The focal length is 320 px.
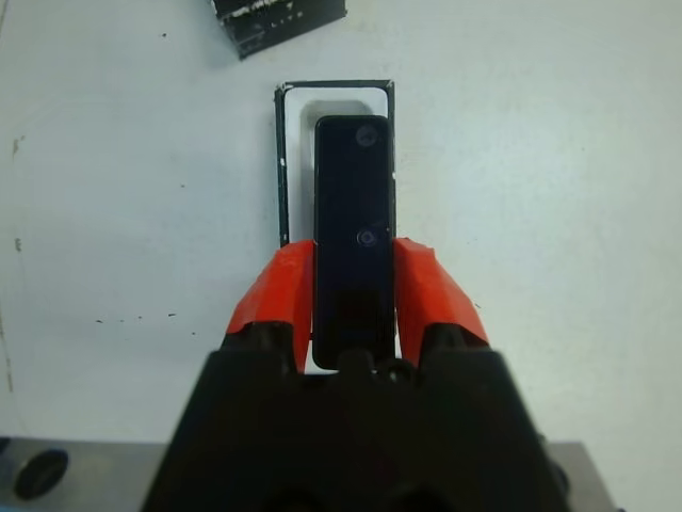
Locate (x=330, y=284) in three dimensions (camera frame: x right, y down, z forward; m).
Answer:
(-0.007, 0.003, 0.116)

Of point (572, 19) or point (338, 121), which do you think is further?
point (572, 19)

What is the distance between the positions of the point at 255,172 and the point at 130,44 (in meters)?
0.08

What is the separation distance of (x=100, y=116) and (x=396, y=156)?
0.14 m

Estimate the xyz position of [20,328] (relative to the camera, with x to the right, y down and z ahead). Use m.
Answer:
(-0.169, 0.027, 0.159)

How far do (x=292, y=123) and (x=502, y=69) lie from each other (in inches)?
3.99

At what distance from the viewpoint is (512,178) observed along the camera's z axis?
151 mm

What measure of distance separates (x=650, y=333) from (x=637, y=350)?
0.01 m

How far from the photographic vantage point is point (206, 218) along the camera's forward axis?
154 mm

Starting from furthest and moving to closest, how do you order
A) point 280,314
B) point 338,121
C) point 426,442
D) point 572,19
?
point 572,19
point 338,121
point 280,314
point 426,442

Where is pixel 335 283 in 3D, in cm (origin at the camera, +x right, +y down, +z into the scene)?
(-0.6, 0.3, 11.5)

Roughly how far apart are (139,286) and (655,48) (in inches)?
10.88

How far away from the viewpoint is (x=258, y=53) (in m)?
0.15

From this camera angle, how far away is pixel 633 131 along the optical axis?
0.15 m

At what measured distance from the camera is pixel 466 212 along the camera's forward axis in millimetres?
152

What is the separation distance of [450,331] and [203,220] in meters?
0.13

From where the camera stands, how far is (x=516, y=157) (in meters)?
0.15

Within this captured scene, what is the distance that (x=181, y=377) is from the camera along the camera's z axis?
0.525 ft

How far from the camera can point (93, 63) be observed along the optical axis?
0.486 feet

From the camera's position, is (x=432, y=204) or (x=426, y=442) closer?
(x=426, y=442)

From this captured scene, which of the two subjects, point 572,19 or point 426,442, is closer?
point 426,442

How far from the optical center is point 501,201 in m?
0.15

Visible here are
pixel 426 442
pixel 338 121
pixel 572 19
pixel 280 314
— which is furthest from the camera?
pixel 572 19
